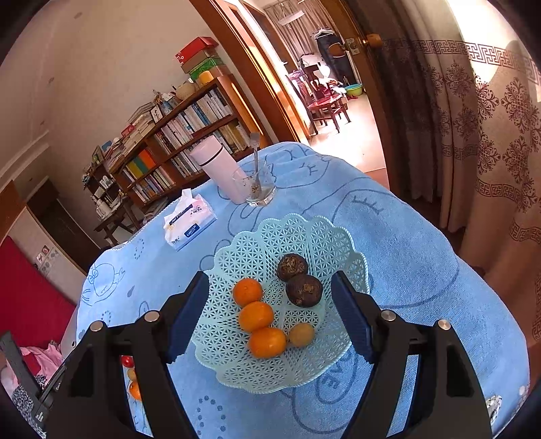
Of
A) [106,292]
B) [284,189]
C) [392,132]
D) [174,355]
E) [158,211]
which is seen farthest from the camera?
[158,211]

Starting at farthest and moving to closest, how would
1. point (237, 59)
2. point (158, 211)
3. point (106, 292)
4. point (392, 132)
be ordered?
point (158, 211) > point (237, 59) > point (392, 132) > point (106, 292)

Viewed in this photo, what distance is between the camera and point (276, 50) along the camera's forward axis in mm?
3226

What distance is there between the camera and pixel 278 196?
0.410 meters

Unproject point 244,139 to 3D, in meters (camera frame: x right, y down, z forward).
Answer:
(-0.152, -0.541, 1.293)

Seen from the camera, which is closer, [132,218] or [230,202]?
[230,202]

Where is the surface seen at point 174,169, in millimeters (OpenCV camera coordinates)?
(-802, -444, 1624)

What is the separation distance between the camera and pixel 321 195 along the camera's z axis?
13.49 inches

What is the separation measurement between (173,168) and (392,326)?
6.049 feet

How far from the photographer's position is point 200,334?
0.213 m

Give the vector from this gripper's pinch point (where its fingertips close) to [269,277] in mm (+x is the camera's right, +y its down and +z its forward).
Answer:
(1, 43, 156)

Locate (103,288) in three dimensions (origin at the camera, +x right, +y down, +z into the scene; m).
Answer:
(-0.511, 0.208, 0.470)

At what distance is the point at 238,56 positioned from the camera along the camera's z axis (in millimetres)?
1039

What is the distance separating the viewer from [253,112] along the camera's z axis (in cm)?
128.8

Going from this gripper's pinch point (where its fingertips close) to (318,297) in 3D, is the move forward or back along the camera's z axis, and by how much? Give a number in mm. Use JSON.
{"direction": "forward", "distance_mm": 87}

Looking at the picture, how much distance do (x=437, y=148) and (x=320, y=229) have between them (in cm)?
94.1

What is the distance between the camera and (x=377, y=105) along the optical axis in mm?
523

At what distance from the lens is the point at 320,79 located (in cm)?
243.9

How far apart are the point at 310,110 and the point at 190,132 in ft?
5.924

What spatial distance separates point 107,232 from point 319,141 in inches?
132.24

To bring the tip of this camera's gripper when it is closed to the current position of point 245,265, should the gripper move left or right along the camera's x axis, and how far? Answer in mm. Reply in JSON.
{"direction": "left", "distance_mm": 33}

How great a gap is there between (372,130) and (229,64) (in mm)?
1797

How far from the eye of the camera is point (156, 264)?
46.0cm

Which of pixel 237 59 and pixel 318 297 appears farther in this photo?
pixel 237 59

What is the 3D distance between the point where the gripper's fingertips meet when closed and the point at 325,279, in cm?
13.3

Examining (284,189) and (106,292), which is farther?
(106,292)

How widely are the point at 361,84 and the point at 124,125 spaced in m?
4.155
